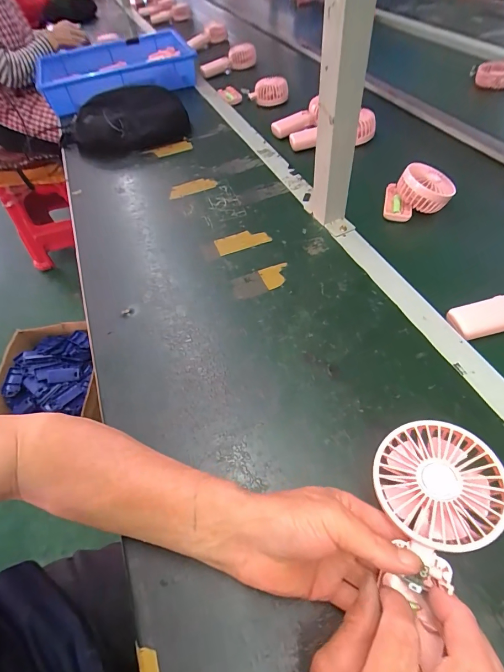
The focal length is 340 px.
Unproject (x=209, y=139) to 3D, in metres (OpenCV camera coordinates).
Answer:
(-0.103, -0.474, 0.826)

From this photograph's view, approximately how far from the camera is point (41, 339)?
3.644 ft

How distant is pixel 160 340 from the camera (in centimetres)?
45.3

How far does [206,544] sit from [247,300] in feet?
1.011

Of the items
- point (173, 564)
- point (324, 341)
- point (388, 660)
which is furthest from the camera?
point (324, 341)

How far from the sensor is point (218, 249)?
1.840 feet

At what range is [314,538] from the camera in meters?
0.236

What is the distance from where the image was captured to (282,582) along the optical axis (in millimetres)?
247

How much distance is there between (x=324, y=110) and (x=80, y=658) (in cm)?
66.6

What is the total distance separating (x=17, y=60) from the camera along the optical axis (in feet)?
3.497

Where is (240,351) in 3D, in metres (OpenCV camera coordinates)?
(-0.014, 0.020, 0.433)

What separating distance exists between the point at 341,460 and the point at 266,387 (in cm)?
11.4

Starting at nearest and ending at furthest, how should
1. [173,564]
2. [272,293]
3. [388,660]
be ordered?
1. [388,660]
2. [173,564]
3. [272,293]

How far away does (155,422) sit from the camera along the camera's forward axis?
14.89 inches

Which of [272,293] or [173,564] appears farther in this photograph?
[272,293]

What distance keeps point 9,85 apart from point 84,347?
91.0 cm

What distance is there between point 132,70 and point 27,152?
55.3cm

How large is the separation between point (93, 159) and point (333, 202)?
644 mm

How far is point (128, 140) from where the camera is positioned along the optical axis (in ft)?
2.561

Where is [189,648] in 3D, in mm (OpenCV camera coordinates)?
(-49, 248, 269)

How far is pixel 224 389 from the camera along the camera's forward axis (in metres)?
0.405

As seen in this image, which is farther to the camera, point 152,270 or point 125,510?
point 152,270
